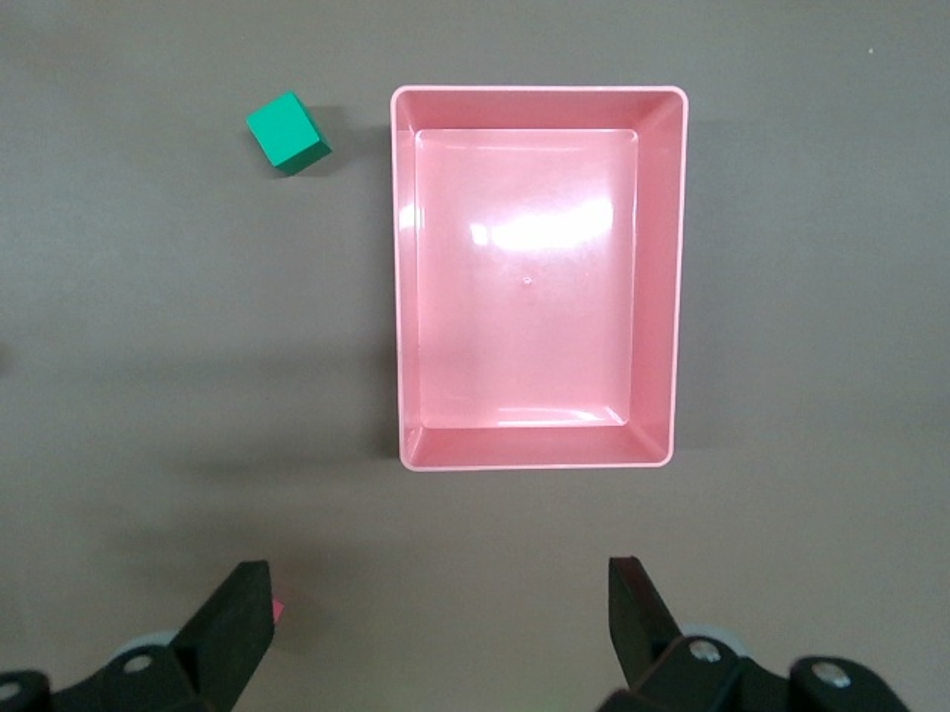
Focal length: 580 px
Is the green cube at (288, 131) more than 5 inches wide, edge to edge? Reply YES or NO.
NO.
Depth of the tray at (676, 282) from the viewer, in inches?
That's 19.1 inches.
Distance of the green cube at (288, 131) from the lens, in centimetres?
I'd estimate 49.9 centimetres.
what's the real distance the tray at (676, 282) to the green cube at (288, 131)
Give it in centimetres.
Looks like 35.9 centimetres.
